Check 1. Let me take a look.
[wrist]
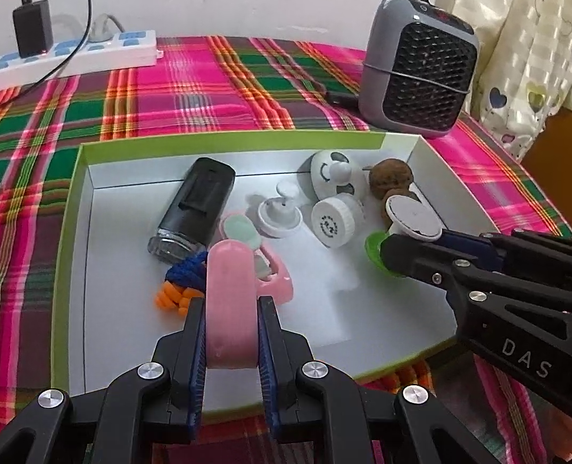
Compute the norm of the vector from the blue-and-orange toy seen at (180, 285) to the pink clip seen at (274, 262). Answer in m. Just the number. 0.043
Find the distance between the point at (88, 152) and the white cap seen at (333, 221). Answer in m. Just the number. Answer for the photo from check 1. 0.141
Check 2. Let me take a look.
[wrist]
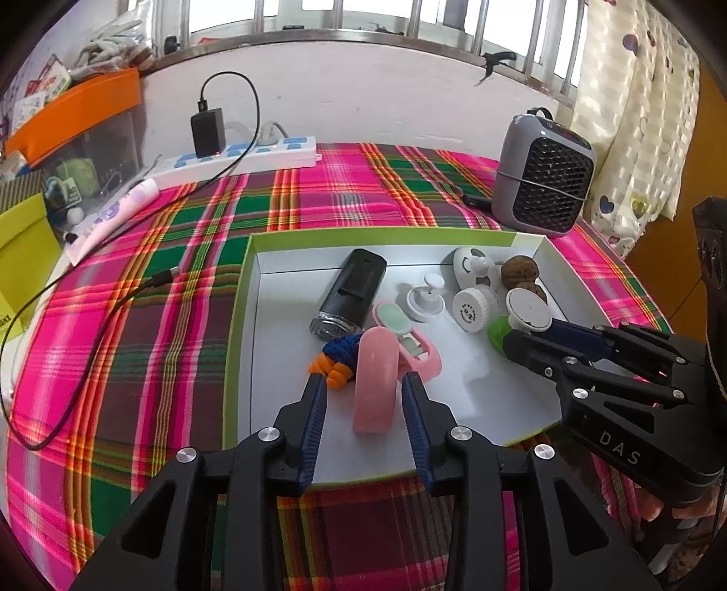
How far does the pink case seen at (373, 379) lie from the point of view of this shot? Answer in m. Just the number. 0.114
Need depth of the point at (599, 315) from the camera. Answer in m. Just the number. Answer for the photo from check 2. 0.153
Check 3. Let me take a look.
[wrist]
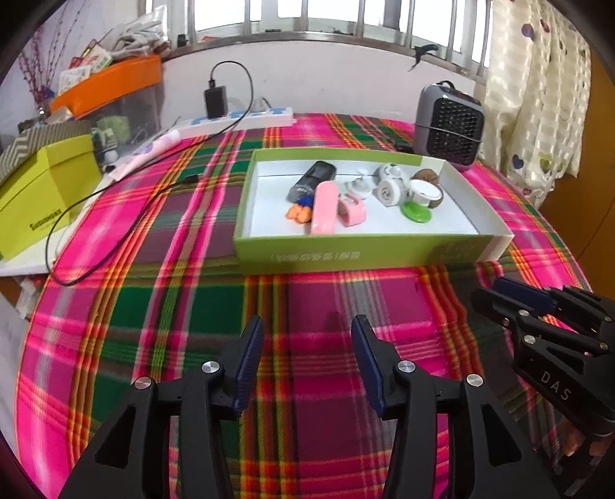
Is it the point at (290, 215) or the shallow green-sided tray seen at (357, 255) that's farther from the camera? point at (290, 215)
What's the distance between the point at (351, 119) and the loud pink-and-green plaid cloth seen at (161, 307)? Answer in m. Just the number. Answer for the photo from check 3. 0.518
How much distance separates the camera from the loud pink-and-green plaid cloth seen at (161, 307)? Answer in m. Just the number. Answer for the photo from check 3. 0.145
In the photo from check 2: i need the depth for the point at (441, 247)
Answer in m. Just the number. 0.198
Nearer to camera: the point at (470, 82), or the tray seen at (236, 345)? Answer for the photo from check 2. tray seen at (236, 345)
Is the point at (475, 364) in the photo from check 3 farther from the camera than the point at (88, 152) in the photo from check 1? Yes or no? no
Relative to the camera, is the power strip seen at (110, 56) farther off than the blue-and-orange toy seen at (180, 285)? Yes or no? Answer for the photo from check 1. yes
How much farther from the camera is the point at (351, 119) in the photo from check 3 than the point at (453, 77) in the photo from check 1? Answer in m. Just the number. 0.206
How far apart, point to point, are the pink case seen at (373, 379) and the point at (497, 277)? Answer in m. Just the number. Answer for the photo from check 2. 0.132
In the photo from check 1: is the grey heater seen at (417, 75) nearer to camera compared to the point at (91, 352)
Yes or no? no
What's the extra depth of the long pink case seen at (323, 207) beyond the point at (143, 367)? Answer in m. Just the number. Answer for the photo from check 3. 0.059
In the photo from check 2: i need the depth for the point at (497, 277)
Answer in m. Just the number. 0.190
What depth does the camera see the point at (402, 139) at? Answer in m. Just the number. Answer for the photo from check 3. 0.392
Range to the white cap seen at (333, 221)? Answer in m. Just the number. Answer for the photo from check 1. 0.174
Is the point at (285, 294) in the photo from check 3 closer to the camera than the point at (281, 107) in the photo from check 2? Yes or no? yes
